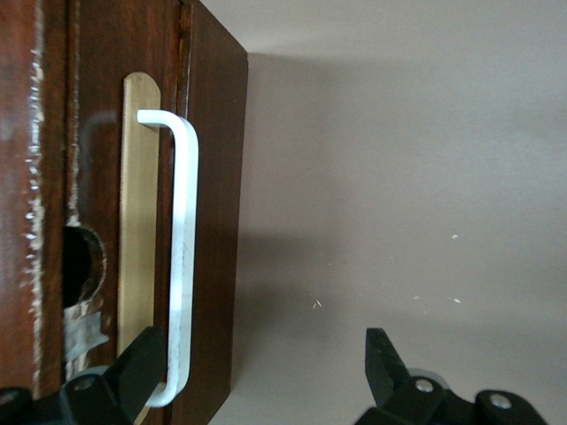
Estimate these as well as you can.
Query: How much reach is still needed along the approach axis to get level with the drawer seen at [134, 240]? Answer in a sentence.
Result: Only counting the approach direction, the drawer seen at [134, 240] is forward of the fingertip plane by 3.1 cm.
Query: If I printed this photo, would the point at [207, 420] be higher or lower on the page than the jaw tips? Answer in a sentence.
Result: The point at [207, 420] is lower in the photo.
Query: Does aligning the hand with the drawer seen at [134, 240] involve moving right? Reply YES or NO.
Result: NO.
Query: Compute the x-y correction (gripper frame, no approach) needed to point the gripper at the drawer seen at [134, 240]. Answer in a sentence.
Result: To center the drawer seen at [134, 240] on the tool axis, the gripper moves 7.5 cm left and 4.6 cm up.
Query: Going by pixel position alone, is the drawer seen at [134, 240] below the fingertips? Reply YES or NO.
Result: NO.
